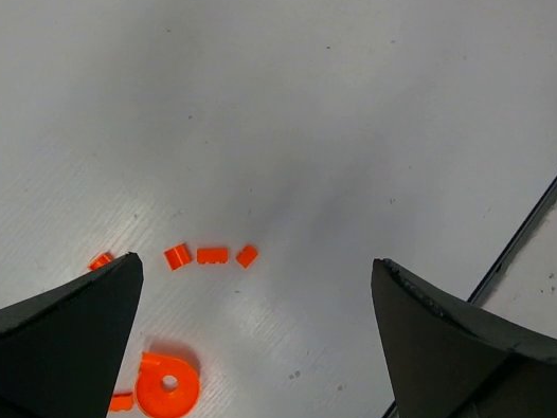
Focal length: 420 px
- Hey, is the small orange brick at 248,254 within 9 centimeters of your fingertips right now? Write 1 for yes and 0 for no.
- 0
